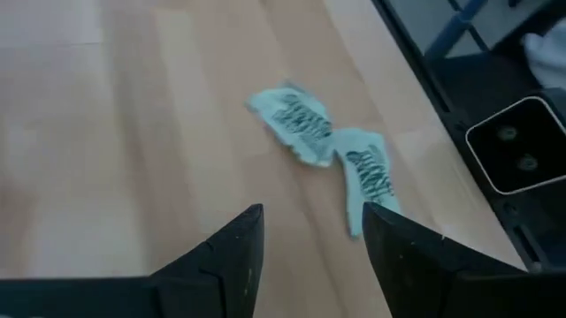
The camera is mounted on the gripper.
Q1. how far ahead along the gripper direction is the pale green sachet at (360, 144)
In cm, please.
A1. 5.2

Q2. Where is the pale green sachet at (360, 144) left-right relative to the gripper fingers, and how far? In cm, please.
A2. right: 3.0

